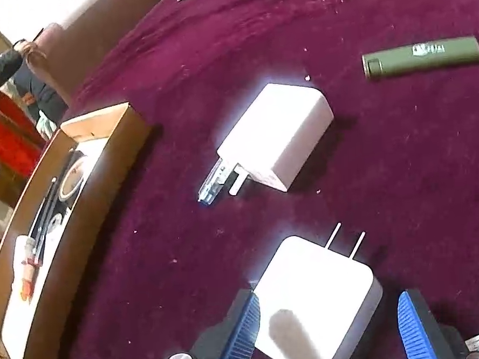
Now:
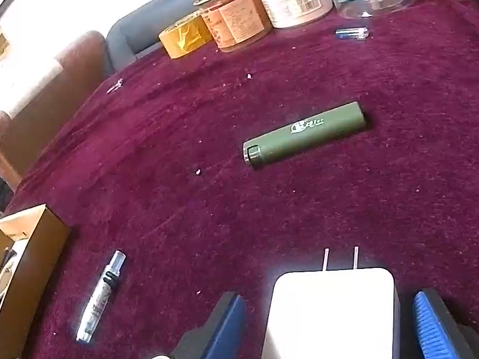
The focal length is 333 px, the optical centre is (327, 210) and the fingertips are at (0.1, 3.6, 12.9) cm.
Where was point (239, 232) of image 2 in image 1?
[360, 139]
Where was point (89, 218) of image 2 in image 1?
[175, 118]
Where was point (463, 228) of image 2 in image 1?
out of view
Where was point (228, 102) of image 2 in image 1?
[330, 16]
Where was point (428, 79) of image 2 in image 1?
out of view
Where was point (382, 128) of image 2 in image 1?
out of view
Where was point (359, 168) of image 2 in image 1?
[477, 98]
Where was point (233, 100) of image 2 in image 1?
[336, 15]
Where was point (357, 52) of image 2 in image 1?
out of view
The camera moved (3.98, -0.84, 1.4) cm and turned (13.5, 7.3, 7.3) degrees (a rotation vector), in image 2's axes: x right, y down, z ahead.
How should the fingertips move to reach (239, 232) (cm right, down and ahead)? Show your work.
Same point in image 1: (360, 139)
Lens distortion: small
Corrected for the turn = (360, 139) rotated by (-13.5, -7.3, -7.3) degrees = (313, 218)
Shift in x = 313 - 239 = 74 px
Pixels from centre = 313 - 327 = -14 px
Depth = (focal length × move right - pixels from centre × move ahead) / shift = (333 × 3.98 - (-14) × 1.4) / 74 = (1325.34 - (-19.6)) / 74 = 1344.94 / 74 = 18.2 cm
Right of the camera = (x - centre x) × depth / focal length = (239 - 327) × 18.2 / 333 = -4.8 cm
Down from the camera = (y - centre y) × depth / focal length = (232 - 210) × 18.2 / 333 = 1.2 cm
Offset = (right, down, depth) - fingertips = (-4.8, 1.2, 18.2) - (0.1, 3.6, 12.9) = (-4.9, -2.4, 5.3) cm
Between the fingers? no
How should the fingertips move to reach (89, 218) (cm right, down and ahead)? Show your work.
Same point in image 1: (175, 118)
Lens distortion: too large to triangulate
Depth ≈ 24.8 cm
Right of the camera ≈ -21.7 cm
Down from the camera ≈ 0.7 cm
Offset = (right, down, depth) - fingertips = (-21.7, 0.7, 24.8) - (0.1, 3.6, 12.9) = (-21.8, -2.9, 11.9) cm
Between the fingers? no
